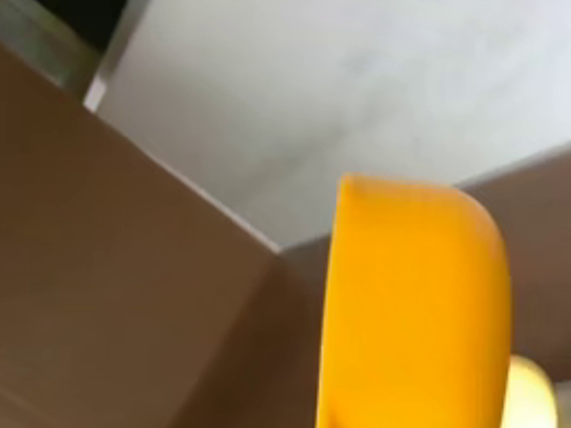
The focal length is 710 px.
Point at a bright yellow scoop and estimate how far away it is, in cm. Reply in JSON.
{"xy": [415, 316], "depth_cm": 9.5}
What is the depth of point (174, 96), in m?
0.907
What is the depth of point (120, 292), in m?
1.051
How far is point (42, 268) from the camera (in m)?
1.009
